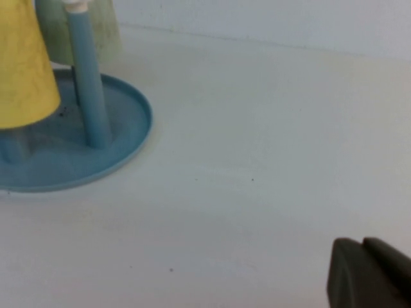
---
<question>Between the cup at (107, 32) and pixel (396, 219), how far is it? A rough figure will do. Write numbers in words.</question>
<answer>Twelve inches</answer>
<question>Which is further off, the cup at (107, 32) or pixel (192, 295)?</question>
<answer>The cup at (107, 32)</answer>
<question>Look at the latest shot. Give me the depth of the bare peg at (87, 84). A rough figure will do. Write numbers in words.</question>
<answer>Thirteen inches</answer>
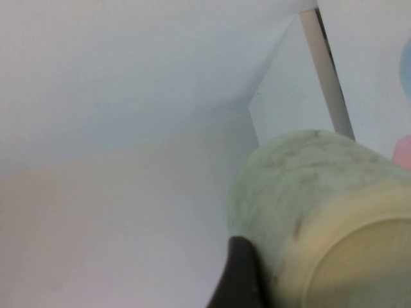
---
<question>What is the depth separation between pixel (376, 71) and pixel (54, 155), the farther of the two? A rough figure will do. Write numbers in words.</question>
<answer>Twenty-three inches</answer>
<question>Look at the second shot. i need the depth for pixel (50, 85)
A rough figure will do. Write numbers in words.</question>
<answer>Twenty-nine inches</answer>
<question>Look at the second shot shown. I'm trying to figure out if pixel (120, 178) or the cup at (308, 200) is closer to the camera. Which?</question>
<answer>The cup at (308, 200)</answer>
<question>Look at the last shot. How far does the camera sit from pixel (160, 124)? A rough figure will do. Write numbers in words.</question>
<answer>Forty-six inches</answer>
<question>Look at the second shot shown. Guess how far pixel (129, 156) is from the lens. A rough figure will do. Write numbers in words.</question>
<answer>Fifty inches</answer>
